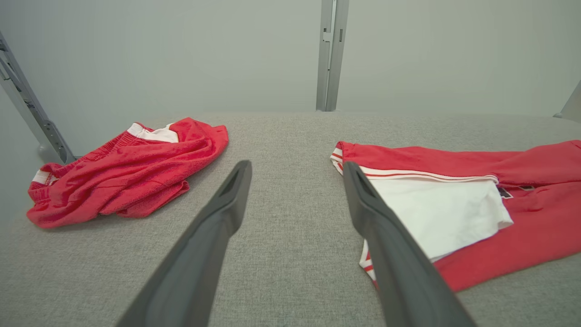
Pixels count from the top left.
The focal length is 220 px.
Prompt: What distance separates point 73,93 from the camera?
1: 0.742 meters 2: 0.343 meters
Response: 1: 0.742 meters

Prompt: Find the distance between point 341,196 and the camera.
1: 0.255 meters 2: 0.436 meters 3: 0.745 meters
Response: 1: 0.255 meters

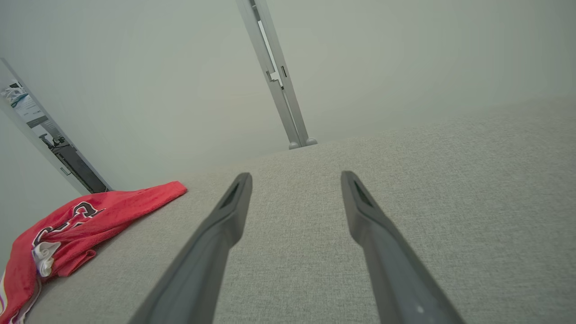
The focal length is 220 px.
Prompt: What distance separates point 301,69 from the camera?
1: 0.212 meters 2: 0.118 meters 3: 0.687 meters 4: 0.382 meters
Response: 3: 0.687 meters

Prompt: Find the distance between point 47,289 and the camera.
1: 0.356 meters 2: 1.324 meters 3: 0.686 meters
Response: 1: 0.356 meters

